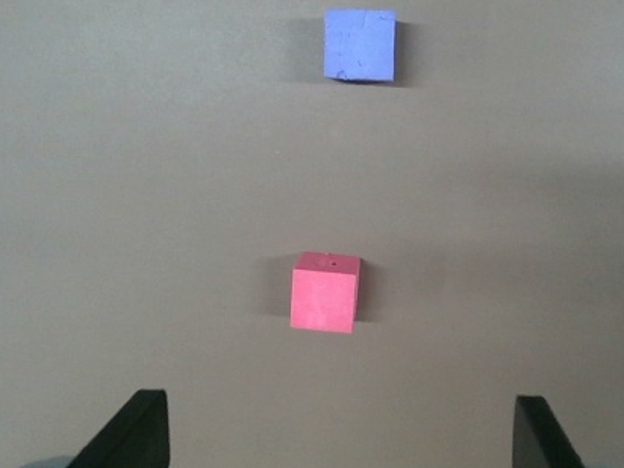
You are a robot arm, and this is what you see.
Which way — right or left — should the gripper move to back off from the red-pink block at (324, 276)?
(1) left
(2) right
2
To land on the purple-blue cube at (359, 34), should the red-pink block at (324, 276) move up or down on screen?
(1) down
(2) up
2
